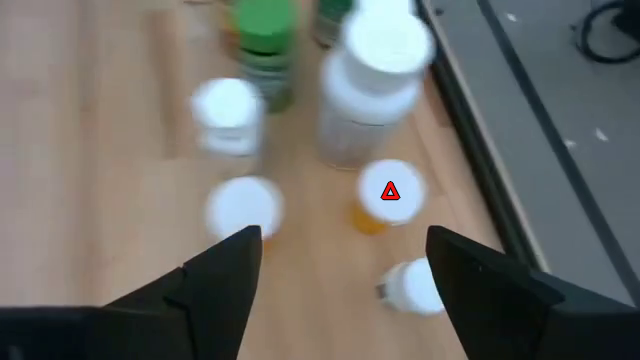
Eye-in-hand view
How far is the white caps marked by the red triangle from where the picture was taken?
Approximately 21.8 cm
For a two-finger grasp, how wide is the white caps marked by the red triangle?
Approximately 4.6 cm
